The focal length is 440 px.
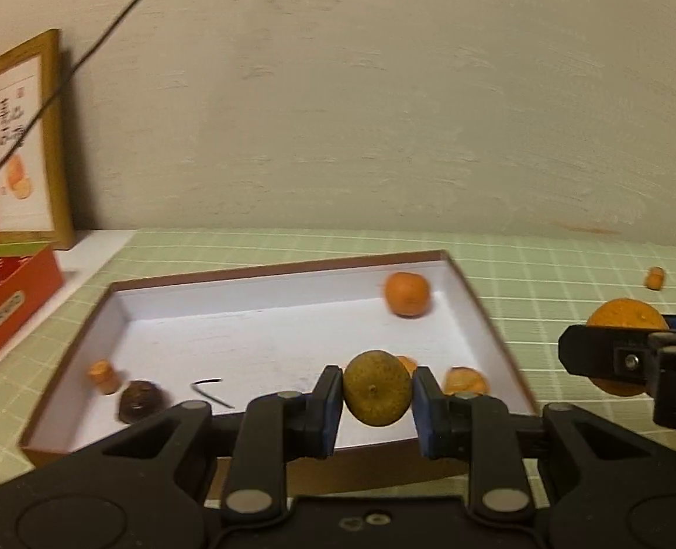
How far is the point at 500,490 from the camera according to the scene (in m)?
0.06

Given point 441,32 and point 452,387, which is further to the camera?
point 441,32

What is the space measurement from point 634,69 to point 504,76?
172mm

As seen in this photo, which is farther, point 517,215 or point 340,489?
point 517,215

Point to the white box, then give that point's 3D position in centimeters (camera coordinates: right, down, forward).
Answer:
(249,327), at (-8.0, 4.8, 38.8)

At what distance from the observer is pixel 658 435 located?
229 millimetres

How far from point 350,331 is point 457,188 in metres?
0.26

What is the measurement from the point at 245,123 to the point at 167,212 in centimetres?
19.4

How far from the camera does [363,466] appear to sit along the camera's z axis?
0.22 m

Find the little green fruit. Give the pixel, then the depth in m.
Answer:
[376, 394], 0.138 m

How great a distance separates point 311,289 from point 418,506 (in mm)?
348

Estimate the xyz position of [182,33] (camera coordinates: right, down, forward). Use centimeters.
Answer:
(-21.5, -31.8, 49.3)

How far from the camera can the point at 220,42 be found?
1.615ft

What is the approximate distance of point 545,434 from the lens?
0.282 ft

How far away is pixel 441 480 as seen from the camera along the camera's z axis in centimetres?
23.7

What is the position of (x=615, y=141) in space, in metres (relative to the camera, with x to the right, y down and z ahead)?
(0.342, -0.168, 0.445)

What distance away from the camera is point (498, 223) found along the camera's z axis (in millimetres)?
535

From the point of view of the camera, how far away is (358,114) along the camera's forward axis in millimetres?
507

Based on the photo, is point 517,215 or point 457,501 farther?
point 517,215
